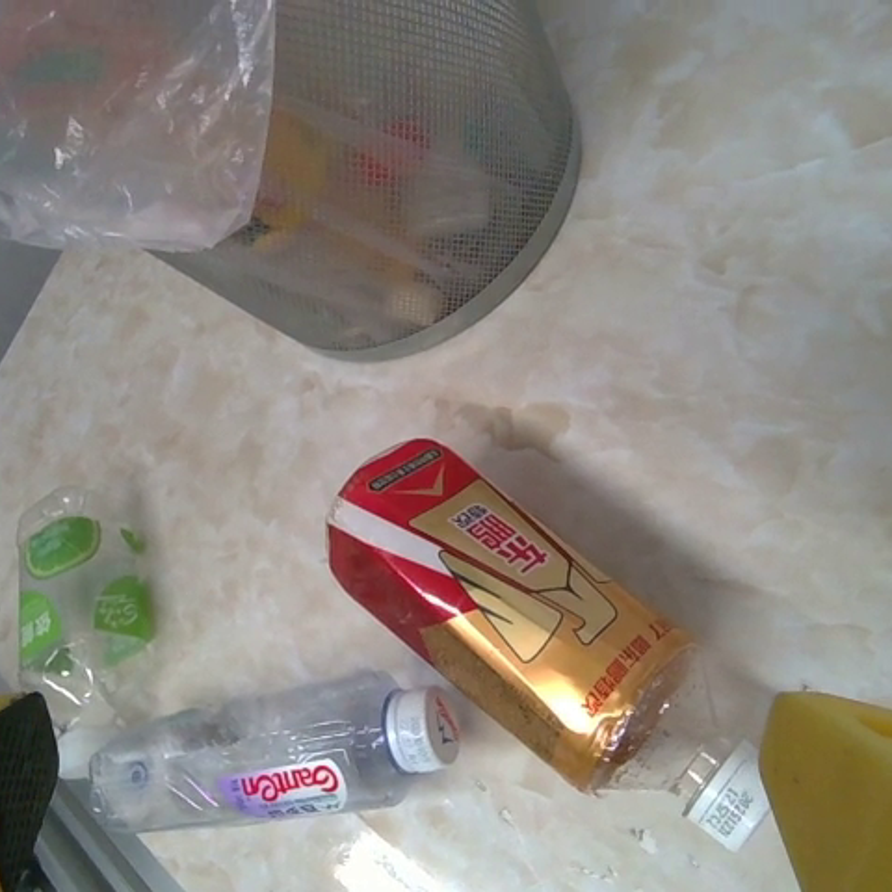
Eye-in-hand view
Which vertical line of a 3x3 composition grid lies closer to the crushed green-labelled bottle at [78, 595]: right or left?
left

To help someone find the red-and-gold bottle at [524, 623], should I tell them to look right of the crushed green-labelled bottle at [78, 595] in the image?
yes

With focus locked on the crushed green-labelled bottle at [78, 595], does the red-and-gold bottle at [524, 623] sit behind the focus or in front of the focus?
in front of the focus

